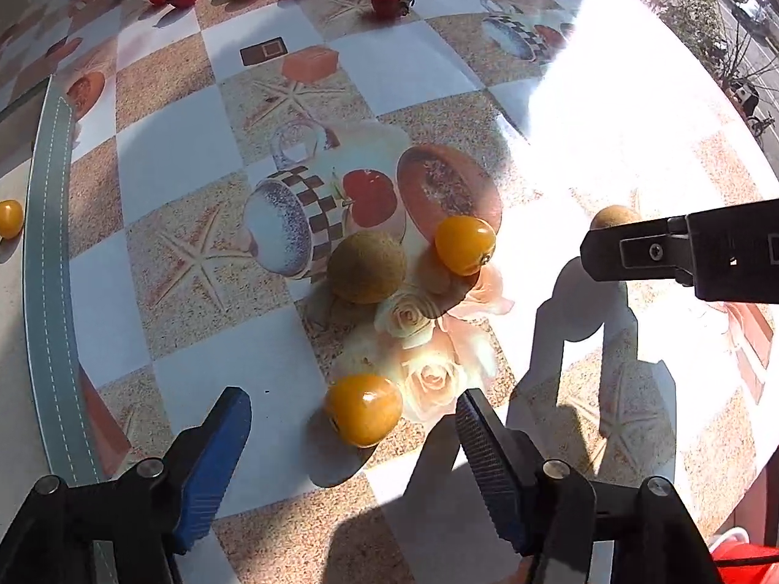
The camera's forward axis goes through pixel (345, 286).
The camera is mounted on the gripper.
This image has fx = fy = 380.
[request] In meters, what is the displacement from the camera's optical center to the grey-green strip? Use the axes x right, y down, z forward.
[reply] [-0.127, 0.005, 0.124]
